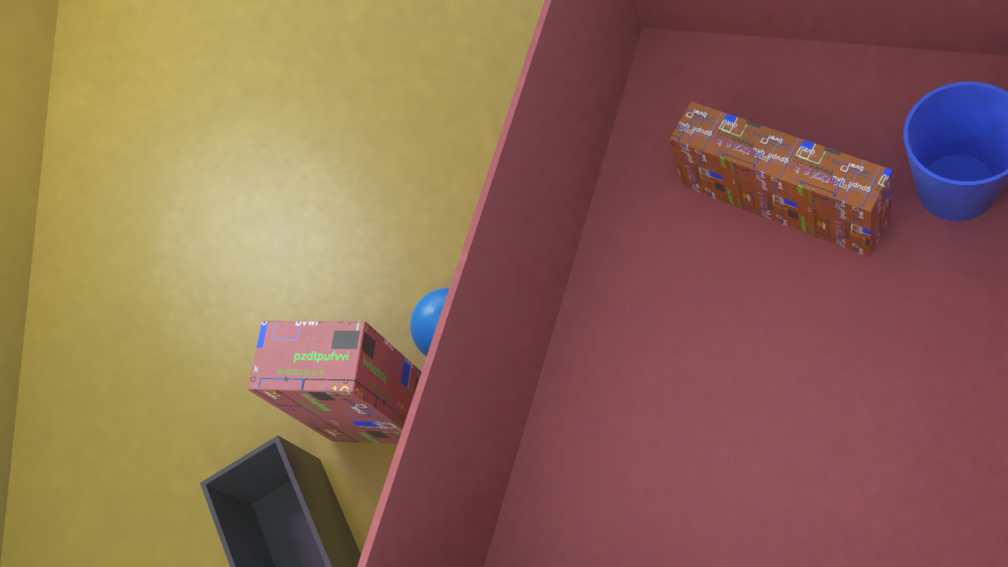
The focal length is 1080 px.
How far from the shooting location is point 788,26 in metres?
0.982

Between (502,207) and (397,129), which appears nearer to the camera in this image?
(502,207)

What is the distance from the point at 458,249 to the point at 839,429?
379mm

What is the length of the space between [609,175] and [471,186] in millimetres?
136

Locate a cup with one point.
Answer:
(959, 149)

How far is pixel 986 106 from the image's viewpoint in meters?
0.846

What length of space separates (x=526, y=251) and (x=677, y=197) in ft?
0.600

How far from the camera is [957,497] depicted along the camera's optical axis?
80.5 cm

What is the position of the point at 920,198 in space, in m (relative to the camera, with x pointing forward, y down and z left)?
(0.891, -0.070, -0.343)

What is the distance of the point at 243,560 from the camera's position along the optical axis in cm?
88.5

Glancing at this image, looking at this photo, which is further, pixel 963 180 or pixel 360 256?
pixel 360 256

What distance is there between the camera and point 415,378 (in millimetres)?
928

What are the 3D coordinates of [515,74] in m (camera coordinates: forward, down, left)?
(1.077, -0.208, -0.012)

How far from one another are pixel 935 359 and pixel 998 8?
0.292 m

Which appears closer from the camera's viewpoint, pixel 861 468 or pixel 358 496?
pixel 861 468

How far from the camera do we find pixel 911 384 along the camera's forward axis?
2.777ft

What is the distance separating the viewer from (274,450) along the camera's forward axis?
0.911 m

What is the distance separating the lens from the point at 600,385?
3.019 feet
